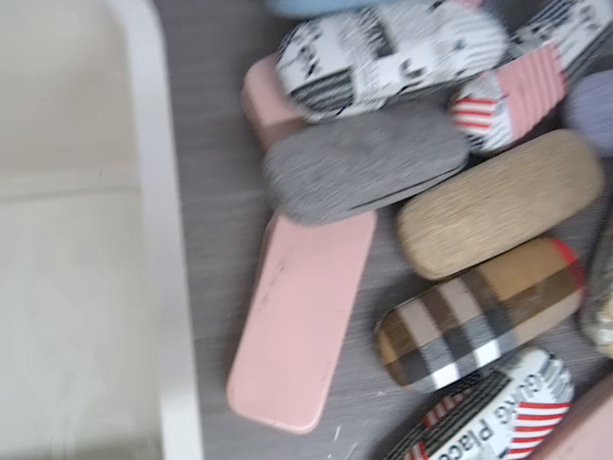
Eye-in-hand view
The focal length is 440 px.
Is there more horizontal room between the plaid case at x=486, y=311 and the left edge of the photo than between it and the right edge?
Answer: yes
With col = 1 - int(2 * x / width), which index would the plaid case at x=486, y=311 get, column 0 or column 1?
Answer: column 0
